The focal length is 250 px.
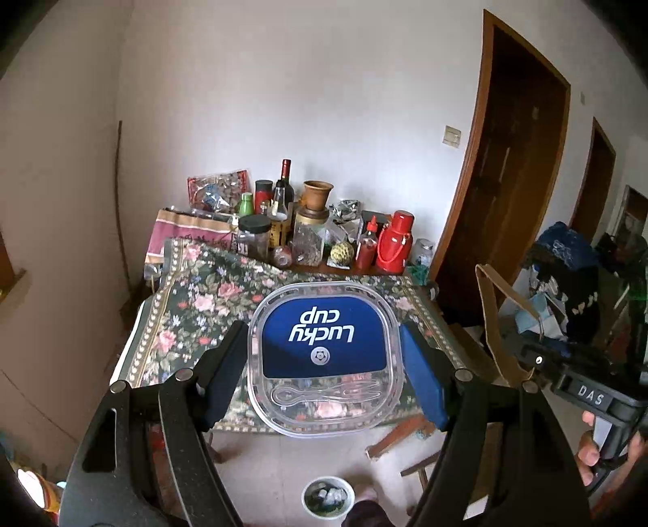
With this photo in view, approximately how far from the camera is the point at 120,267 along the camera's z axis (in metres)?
0.854

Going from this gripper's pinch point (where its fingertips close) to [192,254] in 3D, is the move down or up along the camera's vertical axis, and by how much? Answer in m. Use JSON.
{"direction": "up", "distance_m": 0.053}

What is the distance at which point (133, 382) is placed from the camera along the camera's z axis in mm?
320

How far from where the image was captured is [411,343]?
93 mm

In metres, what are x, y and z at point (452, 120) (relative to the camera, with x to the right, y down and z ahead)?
(0.554, -0.609, 0.848)

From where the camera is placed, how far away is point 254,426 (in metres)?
0.370

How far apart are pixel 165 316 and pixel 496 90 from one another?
7.837ft

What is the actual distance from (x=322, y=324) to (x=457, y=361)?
528 millimetres

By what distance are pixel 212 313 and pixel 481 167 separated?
204.4cm

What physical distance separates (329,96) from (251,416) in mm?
975

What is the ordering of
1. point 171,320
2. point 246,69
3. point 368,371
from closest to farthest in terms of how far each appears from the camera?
point 368,371
point 171,320
point 246,69

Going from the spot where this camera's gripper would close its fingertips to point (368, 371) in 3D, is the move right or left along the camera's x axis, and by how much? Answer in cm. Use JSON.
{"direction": "right", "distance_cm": 2.0}

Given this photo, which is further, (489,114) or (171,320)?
(489,114)

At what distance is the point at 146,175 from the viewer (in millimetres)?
793

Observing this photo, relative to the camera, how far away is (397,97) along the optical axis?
0.790 m

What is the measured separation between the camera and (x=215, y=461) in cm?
67.5

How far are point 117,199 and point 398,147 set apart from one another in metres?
1.232

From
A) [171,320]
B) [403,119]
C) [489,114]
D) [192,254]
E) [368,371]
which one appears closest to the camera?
[368,371]

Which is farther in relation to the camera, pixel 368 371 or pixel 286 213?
pixel 286 213

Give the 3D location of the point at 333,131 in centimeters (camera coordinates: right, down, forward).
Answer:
(3.5, -48.9, 84.7)

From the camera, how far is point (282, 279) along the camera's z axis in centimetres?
67.0

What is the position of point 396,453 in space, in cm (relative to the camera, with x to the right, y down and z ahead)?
(33.1, 88.3, 85.4)

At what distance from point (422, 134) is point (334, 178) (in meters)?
0.424

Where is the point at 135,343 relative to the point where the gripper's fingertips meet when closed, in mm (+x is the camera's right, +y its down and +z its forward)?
(-402, 140, 265)

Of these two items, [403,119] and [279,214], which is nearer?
[279,214]

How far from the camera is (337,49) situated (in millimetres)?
667

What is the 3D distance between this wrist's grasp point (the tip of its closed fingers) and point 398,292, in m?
0.611
